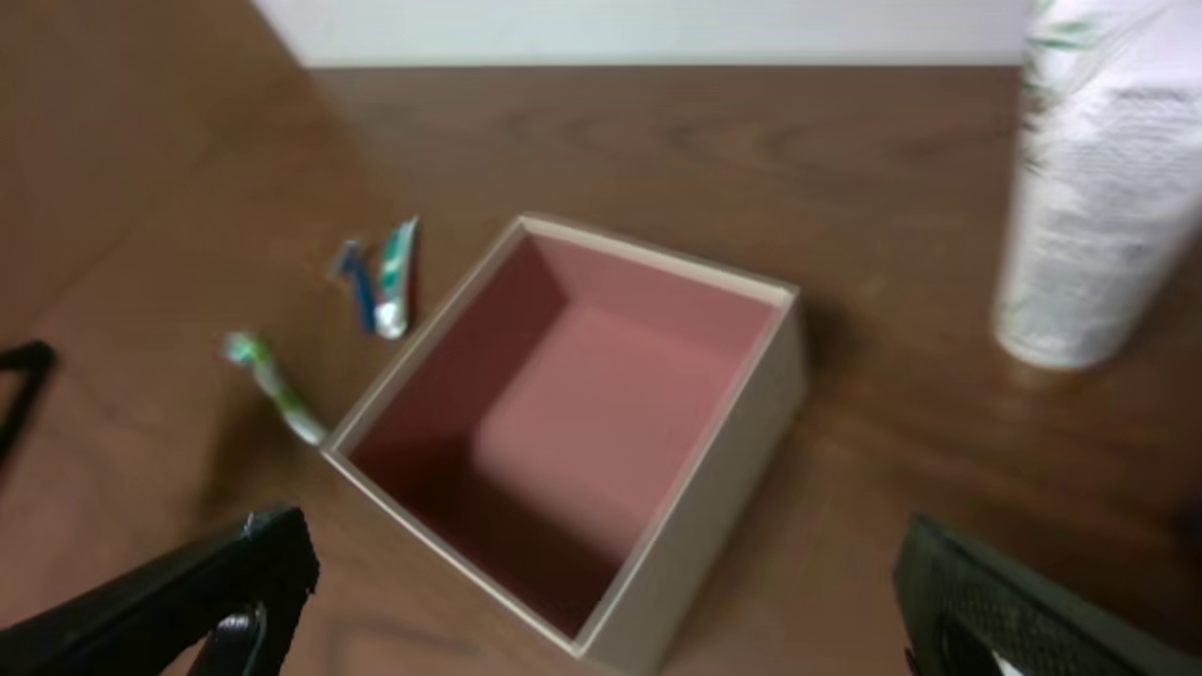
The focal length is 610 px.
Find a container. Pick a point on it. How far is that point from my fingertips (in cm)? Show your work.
Where the fingertips would meet: at (594, 558), depth ≈ 9.5 cm
Container: at (556, 440), depth ≈ 40.0 cm
Forward = object depth - fingertip depth = 40.0 - 9.5 = 30.5 cm
Right of the fingertips ≈ -2.5 cm
Down from the fingertips ≈ 3.4 cm
Distance = sqrt(forward^2 + right^2 + down^2) = sqrt(30.5^2 + (-2.5)^2 + 3.4^2) = 30.8 cm
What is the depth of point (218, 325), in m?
0.62
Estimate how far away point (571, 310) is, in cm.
45.7
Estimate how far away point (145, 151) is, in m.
0.83
